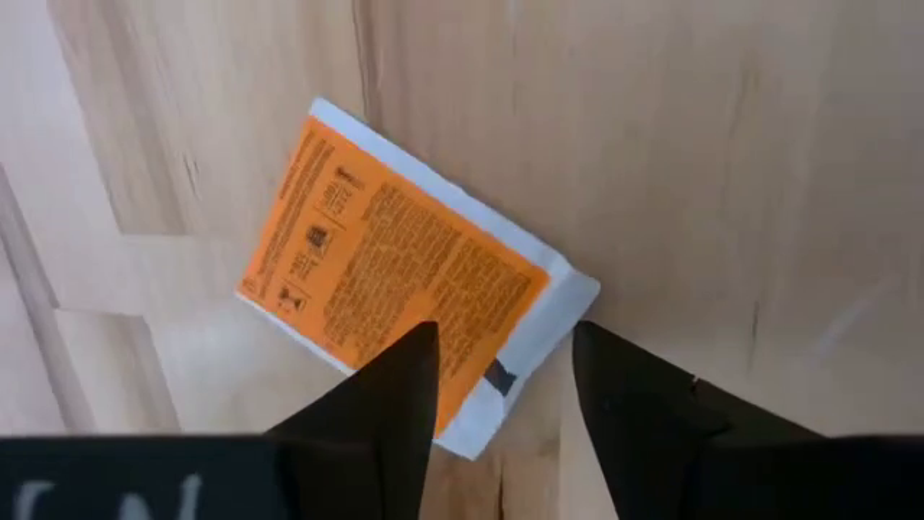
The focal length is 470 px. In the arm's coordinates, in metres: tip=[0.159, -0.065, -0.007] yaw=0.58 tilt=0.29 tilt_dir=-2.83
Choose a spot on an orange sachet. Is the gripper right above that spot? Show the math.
Orange sachet: at (409, 275)
Where the gripper would land: (515, 332)
Offset right in the image: about -0.027 m
Offset up in the image: about 0.013 m
Image right, in the arm's axes = (cos(yaw), sin(yaw)) = (cos(0.58), sin(0.58)) = (0.836, 0.548)
Image up, in the arm's axes = (-sin(yaw), cos(yaw)) = (-0.548, 0.836)
Move = offset right * image right + offset up * image up = -0.027 * (0.836, 0.548) + 0.013 * (-0.548, 0.836) = (-0.030, -0.004) m
Goal = tip + move = (0.159, -0.065) + (-0.030, -0.004) = (0.129, -0.069) m
Distance to move = sqrt((-0.030)^2 + (-0.004)^2) = 0.030 m
Lined up (within 0.02 m)? 0.030 >= 0.02, so no
